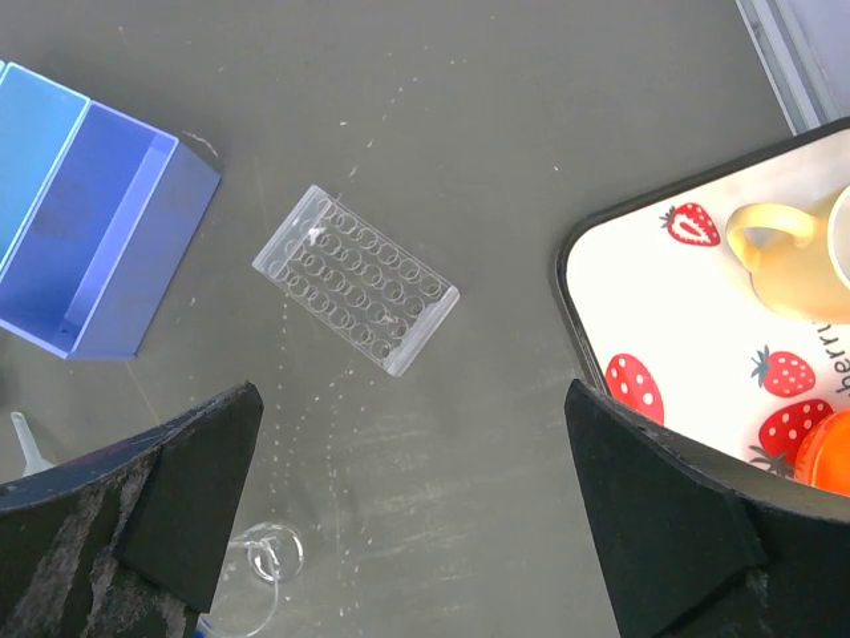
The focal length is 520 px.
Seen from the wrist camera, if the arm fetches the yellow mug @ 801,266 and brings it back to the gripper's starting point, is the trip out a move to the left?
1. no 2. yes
1. no
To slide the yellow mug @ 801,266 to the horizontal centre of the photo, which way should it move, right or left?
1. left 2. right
1. left
